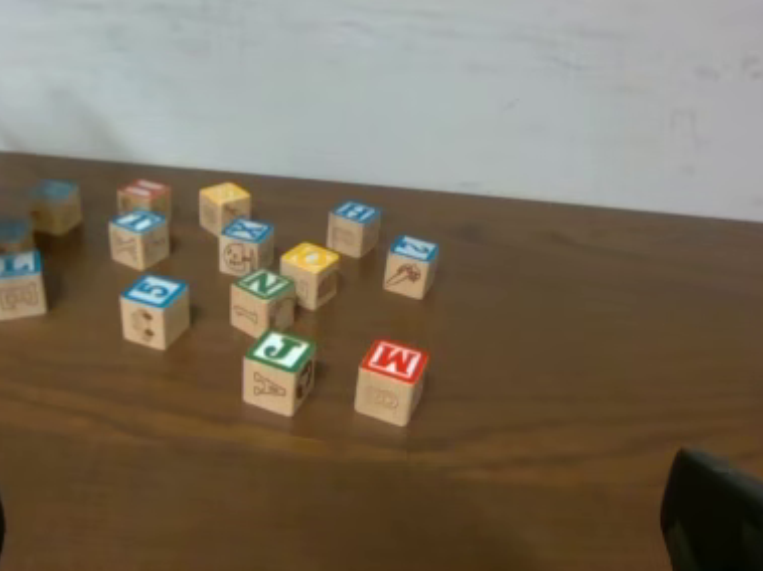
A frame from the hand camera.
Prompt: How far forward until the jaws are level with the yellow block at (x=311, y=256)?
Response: Around 330 millimeters

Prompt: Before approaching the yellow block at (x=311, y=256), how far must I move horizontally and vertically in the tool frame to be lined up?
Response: Left by 8 millimeters and down by 95 millimeters

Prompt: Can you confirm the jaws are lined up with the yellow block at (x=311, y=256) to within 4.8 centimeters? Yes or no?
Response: No

